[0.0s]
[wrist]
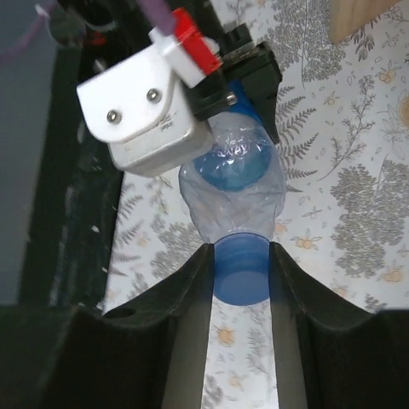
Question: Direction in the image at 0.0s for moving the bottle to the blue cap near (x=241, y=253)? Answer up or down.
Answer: down

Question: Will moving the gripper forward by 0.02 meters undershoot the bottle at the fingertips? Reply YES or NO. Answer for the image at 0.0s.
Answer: YES

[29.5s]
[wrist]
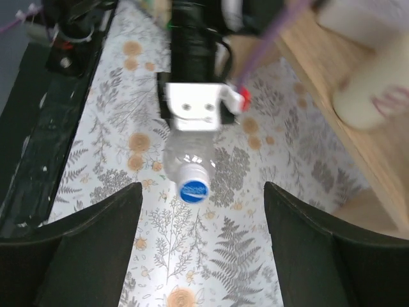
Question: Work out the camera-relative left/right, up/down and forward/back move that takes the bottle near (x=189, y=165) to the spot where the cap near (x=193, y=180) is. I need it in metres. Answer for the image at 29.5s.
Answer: right by 0.005, down by 0.012 and back by 0.015

